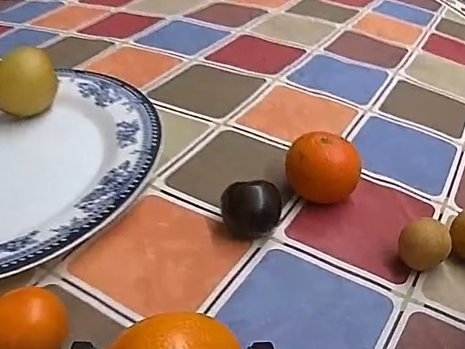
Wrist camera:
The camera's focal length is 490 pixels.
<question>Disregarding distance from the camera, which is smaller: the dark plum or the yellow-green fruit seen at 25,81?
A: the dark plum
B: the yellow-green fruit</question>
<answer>A: the dark plum</answer>
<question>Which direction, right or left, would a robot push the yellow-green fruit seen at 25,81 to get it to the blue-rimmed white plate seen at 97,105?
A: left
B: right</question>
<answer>B: right</answer>
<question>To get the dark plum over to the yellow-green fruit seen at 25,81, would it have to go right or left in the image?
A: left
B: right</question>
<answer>A: left</answer>
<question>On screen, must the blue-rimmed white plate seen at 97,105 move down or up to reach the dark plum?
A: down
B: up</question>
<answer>A: down</answer>
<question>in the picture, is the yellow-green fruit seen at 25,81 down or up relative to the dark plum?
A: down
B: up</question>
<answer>B: up</answer>
